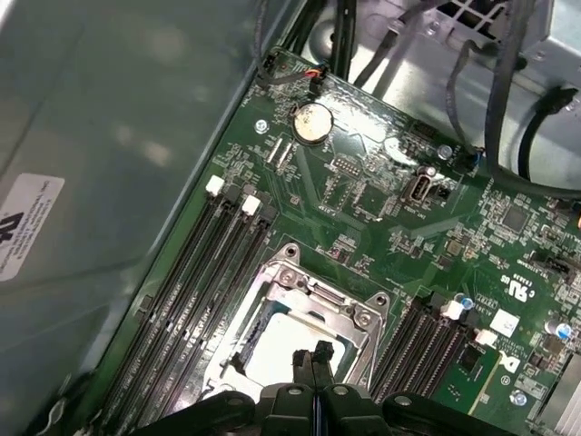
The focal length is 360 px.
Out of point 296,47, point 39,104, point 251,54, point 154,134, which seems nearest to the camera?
point 39,104

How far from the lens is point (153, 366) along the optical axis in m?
0.197

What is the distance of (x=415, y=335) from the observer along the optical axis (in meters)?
0.196

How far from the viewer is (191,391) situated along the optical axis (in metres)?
0.197

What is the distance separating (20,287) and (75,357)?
96 millimetres

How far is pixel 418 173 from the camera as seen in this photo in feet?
0.646

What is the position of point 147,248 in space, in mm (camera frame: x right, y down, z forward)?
(-73, 13, 186)

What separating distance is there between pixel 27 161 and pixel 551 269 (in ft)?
0.782

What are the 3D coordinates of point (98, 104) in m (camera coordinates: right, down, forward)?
(-0.048, -0.030, 0.090)

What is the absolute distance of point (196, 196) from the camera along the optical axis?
0.647 ft

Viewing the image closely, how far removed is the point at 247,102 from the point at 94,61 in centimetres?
12.3

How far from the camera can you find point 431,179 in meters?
0.184

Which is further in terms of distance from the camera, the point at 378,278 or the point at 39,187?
the point at 378,278

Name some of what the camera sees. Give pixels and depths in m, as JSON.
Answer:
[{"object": "cpu", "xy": [278, 341], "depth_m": 0.189}, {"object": "metal-framed socket", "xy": [320, 299], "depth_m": 0.192}]

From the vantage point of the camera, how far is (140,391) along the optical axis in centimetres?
19.6

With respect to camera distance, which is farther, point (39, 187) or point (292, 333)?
point (292, 333)

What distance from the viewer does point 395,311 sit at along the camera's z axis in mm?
198

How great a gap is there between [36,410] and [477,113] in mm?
278
